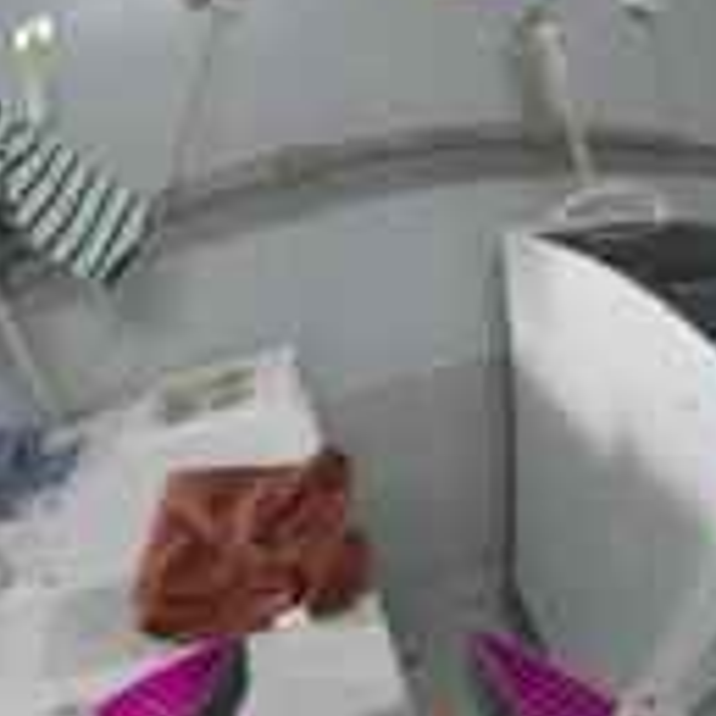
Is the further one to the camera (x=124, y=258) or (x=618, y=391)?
(x=124, y=258)

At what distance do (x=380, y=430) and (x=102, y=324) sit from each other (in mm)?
520

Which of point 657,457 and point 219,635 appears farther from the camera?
point 657,457

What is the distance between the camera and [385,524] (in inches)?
38.38

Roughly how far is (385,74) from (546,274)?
39.2cm

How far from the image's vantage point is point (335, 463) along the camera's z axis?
16.13 inches

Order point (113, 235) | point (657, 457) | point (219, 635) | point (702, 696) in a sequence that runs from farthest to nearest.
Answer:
point (702, 696)
point (113, 235)
point (657, 457)
point (219, 635)

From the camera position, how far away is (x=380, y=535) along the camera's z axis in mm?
982

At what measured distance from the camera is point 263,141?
26.04 inches

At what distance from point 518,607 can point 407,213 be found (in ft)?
3.060

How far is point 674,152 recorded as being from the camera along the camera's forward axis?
27.63 inches

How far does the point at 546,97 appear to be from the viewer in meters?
0.682

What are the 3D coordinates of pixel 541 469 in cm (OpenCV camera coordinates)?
(30.9, 17.5, 75.9)

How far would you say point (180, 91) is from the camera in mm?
601

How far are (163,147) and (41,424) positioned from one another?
0.509 meters

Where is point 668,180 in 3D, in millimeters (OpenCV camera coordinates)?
(627, -402, 792)

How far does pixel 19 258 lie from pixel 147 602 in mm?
525

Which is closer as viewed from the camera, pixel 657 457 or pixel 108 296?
pixel 657 457

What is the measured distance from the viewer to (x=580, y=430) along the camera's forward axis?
0.600 metres

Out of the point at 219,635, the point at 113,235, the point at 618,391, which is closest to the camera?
the point at 219,635

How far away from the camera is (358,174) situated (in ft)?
2.333

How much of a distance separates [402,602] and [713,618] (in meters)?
0.812

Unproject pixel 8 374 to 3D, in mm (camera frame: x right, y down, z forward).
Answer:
(-592, -3, 672)
